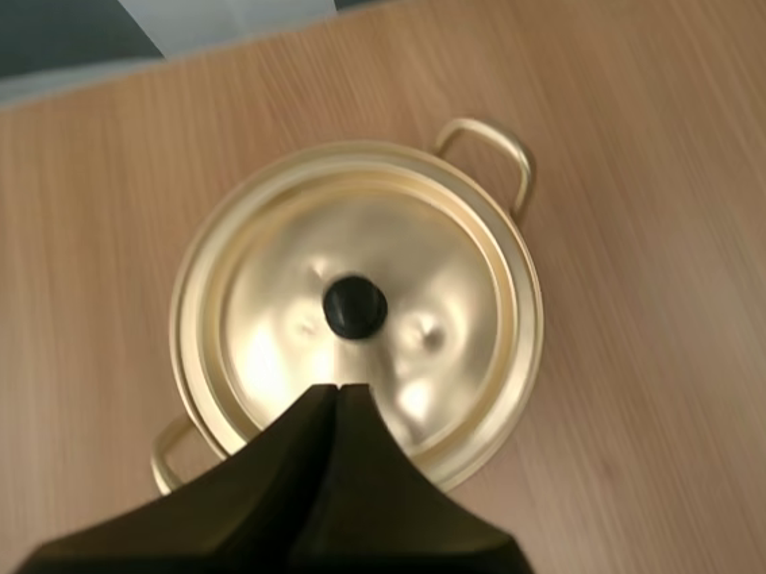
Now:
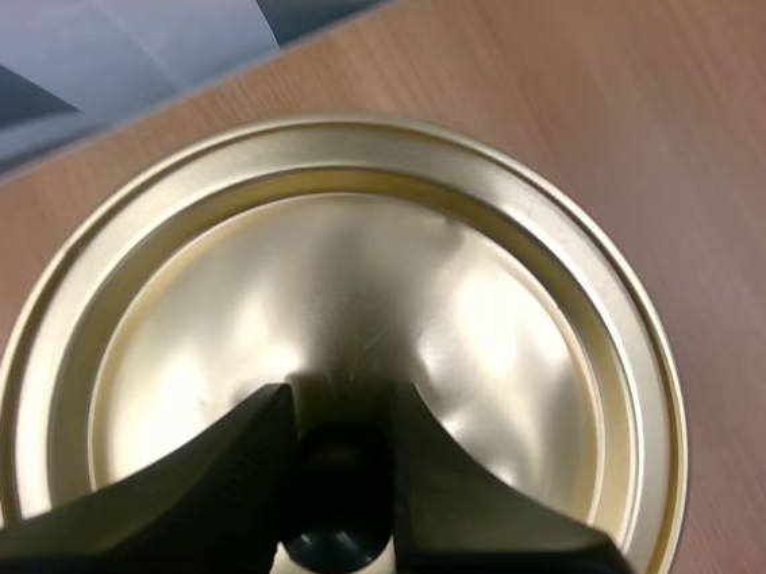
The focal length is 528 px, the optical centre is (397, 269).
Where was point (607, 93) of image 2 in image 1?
[611, 82]
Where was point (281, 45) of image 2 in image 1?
[339, 9]
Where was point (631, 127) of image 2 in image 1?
[629, 112]
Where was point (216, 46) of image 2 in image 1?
[287, 5]
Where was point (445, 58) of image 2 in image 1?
[474, 37]
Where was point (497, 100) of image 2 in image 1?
[513, 75]
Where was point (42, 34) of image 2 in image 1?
out of view
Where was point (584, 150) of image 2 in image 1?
[583, 125]
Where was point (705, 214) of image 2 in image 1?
[688, 193]
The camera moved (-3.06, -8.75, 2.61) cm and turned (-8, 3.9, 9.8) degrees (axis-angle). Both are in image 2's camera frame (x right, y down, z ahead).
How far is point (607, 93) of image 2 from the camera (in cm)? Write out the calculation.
In image 1: (611, 82)
Lens distortion: small
With the camera's turn undone = (611, 82) rotated by (8, -3.9, -9.8) degrees = (540, -33)
Parallax in y = -33 − 93 = -126 px
Pixels from centre = -33 − 269 = -302 px
Depth = (focal length × move down − pixels from centre × move ahead) / parallax = (528 × (-8.75) − (-302) × 2.61) / (-126) = (-4620 − (-788.22)) / (-126) = -3831.78 / (-126) = 30.4 cm
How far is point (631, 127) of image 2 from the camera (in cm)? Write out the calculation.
In image 1: (629, 112)
Lens distortion: small
With the camera's turn undone = (629, 112) rotated by (8, -3.9, -9.8) degrees = (562, -3)
Parallax in y = -3 − 127 = -130 px
Pixels from centre = -3 − 269 = -272 px
Depth = (focal length × move down − pixels from centre × move ahead) / parallax = (528 × (-8.75) − (-272) × 2.61) / (-130) = (-4620 − (-709.92)) / (-130) = -3910.08 / (-130) = 30.1 cm
